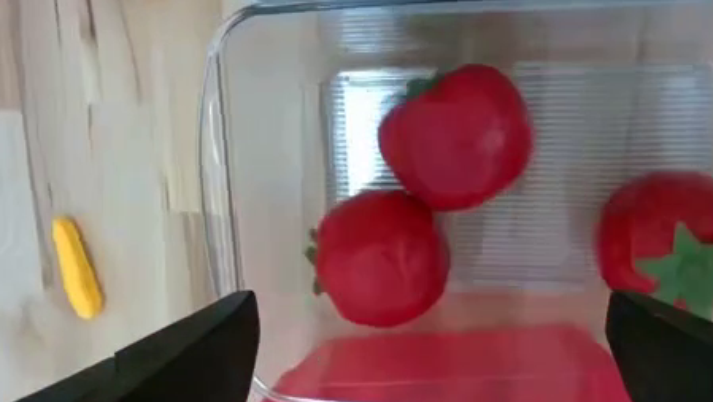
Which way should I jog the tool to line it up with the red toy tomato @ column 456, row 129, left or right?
Right.
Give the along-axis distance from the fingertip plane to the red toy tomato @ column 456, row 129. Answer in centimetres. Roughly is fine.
Around 12 cm.
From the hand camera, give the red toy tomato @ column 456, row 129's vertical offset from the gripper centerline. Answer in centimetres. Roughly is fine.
Up by 2 cm.
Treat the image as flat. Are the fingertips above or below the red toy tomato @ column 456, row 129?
Below.
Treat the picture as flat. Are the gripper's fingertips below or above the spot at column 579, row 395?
Above.
